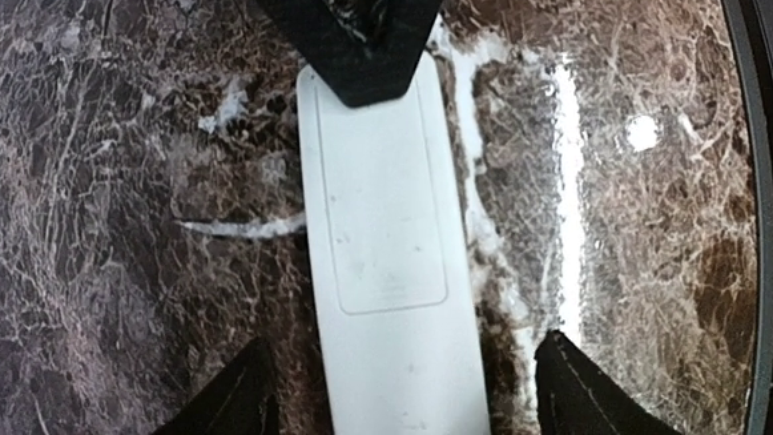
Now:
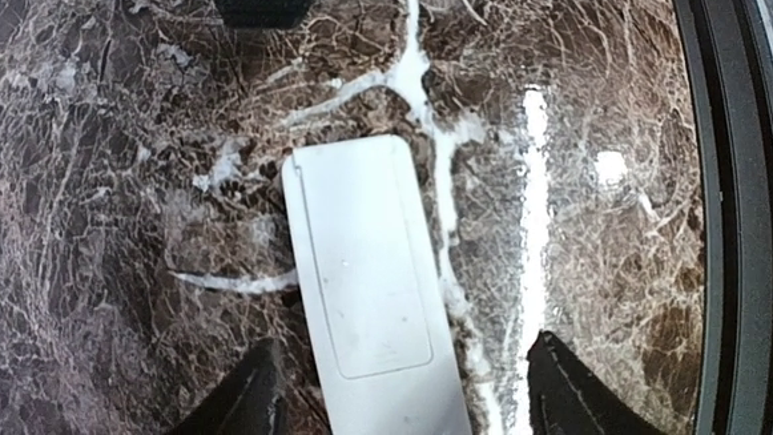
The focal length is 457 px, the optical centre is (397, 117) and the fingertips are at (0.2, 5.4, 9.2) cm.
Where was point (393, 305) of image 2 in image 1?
[406, 231]
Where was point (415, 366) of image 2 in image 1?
[427, 305]
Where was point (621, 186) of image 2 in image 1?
[659, 106]
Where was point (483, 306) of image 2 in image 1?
[517, 241]
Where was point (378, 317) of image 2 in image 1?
[388, 244]
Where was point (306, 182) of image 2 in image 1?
[320, 103]
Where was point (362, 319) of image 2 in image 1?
[370, 246]
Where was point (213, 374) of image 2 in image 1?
[223, 330]
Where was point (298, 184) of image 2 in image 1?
[314, 104]
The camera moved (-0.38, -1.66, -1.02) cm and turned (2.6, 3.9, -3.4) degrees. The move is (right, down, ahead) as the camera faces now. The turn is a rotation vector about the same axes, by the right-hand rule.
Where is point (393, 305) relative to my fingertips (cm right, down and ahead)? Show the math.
Same point in image 1: (406, 231)
Lens distortion: too large to triangulate
Estimated depth: about 10.8 cm
Right of the camera: about -0.1 cm
Down from the camera: about 4.7 cm
From the fingertips = (right, down, depth) - fingertips = (-0.1, 4.7, 10.8) - (0.2, 5.4, 9.2) = (-0.3, -0.7, 1.6) cm
Would closing now pinch that exact spot? no
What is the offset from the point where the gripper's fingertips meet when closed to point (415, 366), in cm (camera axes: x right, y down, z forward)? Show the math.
Same point in image 1: (427, 305)
Lens distortion: too large to triangulate
Estimated depth: about 10.3 cm
Right of the camera: about 0.5 cm
Down from the camera: about 6.2 cm
From the fingertips = (right, down, depth) - fingertips = (0.5, 6.2, 10.3) - (0.2, 5.4, 9.2) = (0.3, 0.8, 1.1) cm
Would closing now pinch that exact spot? maybe
